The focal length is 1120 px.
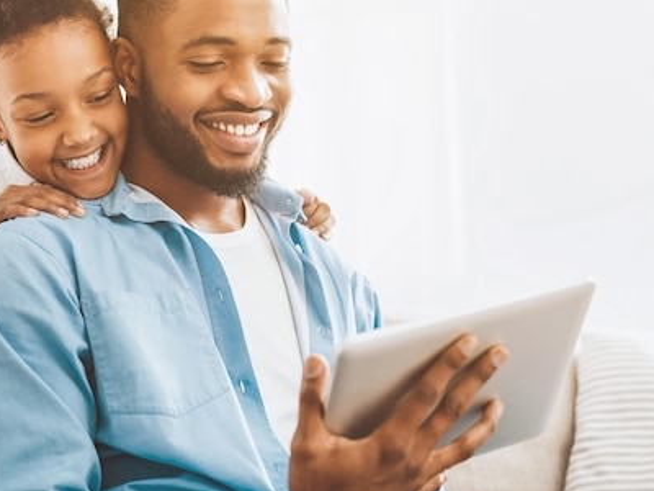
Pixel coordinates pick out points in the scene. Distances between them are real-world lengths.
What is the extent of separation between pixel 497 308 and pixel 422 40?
2.35 metres

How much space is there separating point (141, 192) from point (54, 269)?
206mm

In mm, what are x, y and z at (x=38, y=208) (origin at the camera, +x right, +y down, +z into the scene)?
(-307, -39, 1176)

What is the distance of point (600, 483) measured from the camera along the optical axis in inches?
65.3

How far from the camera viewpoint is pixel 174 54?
4.06 feet

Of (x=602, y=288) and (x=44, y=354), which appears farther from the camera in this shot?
(x=602, y=288)

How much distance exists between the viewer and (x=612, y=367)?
1.81 meters

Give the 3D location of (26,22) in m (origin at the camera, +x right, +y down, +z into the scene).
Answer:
(-0.33, -0.25, 1.22)

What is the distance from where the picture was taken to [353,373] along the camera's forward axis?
839mm

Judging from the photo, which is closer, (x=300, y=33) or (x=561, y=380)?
(x=561, y=380)

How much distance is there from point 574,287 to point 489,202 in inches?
83.4

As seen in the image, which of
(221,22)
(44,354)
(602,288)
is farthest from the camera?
(602,288)

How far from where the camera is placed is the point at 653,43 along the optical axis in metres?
2.95

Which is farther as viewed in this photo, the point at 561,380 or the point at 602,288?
the point at 602,288

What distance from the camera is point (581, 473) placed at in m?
1.70

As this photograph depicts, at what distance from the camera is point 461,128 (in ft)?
10.2

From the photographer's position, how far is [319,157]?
3216 millimetres

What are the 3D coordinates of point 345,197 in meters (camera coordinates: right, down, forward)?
(0.05, -0.14, 3.18)

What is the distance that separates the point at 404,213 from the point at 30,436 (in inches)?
87.7

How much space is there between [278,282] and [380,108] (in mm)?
1900

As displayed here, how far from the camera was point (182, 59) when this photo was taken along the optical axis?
124 centimetres

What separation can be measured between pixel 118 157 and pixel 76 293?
8.7 inches

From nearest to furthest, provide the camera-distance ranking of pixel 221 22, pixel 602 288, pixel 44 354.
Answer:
pixel 44 354
pixel 221 22
pixel 602 288
